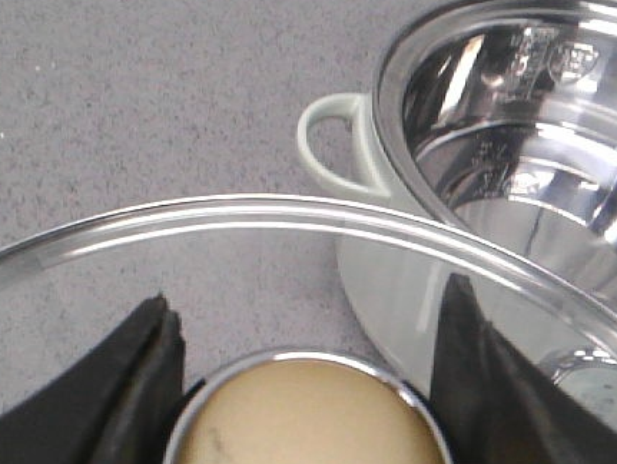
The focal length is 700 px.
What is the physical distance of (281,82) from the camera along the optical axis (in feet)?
1.82

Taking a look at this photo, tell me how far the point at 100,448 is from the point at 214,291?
13.59 inches

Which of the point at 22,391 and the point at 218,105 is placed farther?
the point at 218,105

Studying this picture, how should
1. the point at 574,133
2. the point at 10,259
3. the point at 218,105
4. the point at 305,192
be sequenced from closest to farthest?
the point at 10,259, the point at 574,133, the point at 305,192, the point at 218,105

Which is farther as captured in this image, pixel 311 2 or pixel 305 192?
pixel 311 2

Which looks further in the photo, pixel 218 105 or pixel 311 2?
pixel 311 2

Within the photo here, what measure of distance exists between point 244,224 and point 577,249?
309mm

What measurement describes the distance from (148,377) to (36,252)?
83 mm

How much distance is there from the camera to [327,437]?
10.1cm

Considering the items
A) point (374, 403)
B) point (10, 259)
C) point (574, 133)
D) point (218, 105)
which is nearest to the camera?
point (374, 403)

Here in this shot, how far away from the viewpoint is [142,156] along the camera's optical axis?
1.597 ft

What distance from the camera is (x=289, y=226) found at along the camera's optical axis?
0.19 m

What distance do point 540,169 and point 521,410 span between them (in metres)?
0.39

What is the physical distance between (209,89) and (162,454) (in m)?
0.47

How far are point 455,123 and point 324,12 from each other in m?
0.25

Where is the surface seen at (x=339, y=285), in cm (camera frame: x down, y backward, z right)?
(3.4, -44.5, 2.0)

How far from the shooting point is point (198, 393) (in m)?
0.11

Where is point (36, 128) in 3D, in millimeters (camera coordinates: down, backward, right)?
(-73, -496, -191)

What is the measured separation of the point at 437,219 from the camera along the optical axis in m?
0.29

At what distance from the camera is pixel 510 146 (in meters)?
0.45

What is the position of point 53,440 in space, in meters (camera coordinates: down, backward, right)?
(0.022, -0.078, -0.027)

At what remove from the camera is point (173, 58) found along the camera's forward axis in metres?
0.56

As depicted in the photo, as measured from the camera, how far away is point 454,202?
17.70 inches
